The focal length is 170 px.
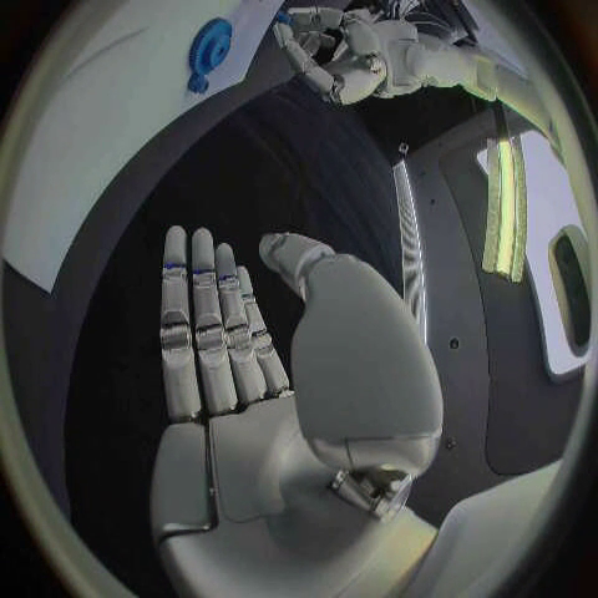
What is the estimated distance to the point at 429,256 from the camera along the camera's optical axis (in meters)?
1.550

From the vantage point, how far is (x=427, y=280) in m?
1.515

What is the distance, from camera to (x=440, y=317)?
1.323 metres

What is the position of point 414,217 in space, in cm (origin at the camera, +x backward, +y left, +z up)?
(-178.1, -156.6, 86.3)

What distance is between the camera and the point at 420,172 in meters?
1.762

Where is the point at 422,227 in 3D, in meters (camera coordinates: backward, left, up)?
(-1.669, -1.599, 0.721)

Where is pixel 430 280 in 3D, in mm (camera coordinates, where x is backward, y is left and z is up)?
(-1490, -1488, 163)

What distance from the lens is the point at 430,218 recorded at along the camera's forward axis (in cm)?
159.4

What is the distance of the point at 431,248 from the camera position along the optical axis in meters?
1.537

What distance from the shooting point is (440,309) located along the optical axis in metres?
1.340

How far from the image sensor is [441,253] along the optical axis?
1.422 metres

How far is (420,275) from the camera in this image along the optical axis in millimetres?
1568
